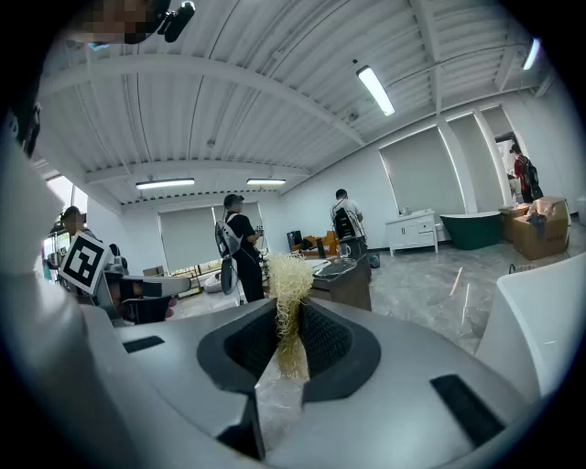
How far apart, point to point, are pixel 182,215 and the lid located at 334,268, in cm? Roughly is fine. 477
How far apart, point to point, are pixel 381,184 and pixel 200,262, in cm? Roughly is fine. 568
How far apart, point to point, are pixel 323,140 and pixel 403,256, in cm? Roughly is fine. 310
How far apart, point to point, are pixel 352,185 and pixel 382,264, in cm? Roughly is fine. 225
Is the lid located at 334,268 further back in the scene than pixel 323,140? No.
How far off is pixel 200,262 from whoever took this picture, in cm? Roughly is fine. 390
